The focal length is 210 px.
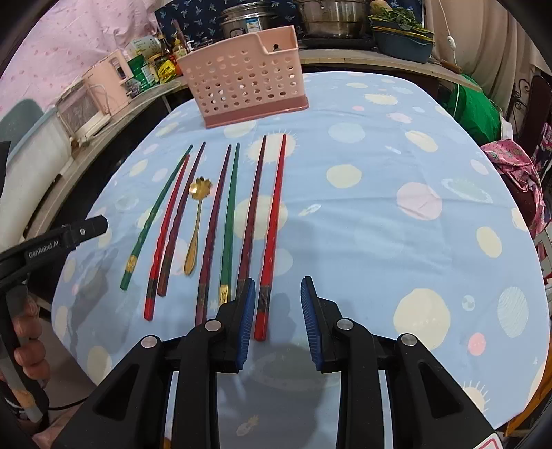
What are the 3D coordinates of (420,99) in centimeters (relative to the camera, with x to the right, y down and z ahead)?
(28.5, -26.6, 29.4)

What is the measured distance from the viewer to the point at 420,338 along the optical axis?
108mm

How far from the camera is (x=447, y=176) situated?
175 mm

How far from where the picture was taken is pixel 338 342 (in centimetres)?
7.1

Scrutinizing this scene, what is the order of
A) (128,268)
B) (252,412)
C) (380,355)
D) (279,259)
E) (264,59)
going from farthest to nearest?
(264,59) > (128,268) > (279,259) > (252,412) > (380,355)

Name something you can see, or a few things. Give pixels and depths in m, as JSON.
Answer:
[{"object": "blue spotted tablecloth", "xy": [397, 242], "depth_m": 0.151}, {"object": "pink perforated utensil holder", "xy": [247, 81], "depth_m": 0.263}]

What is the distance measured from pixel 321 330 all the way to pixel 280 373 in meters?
0.069

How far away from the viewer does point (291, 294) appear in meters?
0.149

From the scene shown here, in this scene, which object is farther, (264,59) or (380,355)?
(264,59)

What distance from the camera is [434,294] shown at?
12.1 centimetres

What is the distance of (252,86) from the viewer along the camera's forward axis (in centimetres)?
27.1

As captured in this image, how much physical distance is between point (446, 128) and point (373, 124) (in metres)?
0.137

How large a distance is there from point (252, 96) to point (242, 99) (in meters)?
0.018

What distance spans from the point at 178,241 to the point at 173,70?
3.329 ft

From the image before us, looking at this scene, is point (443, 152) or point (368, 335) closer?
point (368, 335)

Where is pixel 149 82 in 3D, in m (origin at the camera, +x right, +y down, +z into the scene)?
(-0.548, -0.639, 0.621)

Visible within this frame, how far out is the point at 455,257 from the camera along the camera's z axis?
0.426 ft

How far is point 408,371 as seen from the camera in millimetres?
49
